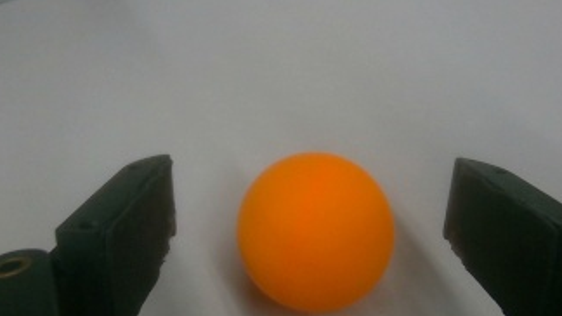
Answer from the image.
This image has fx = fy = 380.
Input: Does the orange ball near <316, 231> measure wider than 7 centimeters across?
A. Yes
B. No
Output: B
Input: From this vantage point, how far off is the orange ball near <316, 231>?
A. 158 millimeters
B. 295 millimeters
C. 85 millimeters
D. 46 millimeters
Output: C
